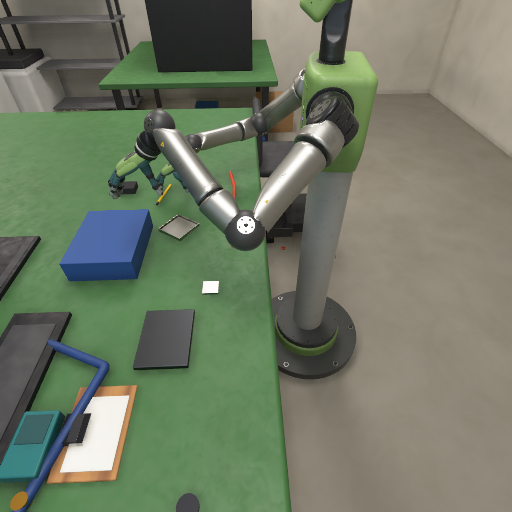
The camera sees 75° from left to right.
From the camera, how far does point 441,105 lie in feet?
14.375

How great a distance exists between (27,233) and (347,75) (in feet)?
4.028

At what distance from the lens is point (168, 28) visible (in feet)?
9.080

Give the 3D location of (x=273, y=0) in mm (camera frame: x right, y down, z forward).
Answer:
(207, -3028, 3951)

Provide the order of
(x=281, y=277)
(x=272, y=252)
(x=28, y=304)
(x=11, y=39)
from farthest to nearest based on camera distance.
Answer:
(x=11, y=39)
(x=272, y=252)
(x=281, y=277)
(x=28, y=304)

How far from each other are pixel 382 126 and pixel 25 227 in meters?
3.793

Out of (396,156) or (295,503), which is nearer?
(295,503)

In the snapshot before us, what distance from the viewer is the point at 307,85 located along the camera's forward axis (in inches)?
35.74

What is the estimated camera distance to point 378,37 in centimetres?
425.1

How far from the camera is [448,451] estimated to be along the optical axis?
1.410m

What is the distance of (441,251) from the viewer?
91.32 inches

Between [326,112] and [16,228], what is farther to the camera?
[16,228]

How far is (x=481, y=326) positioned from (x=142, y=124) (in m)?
2.285

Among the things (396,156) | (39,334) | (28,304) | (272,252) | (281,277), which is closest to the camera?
(39,334)

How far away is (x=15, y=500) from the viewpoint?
25.02 inches

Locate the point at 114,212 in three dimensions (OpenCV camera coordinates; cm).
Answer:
(-51.6, -15.9, 121.7)

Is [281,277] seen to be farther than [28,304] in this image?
Yes

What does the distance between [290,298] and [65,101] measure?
4.329 m

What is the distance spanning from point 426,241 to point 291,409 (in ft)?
5.213

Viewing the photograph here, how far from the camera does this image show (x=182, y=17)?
2721 mm

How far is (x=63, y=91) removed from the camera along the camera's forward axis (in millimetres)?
4466

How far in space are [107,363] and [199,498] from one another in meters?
0.387

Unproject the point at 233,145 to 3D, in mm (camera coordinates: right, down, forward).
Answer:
(-121, -595, 1794)
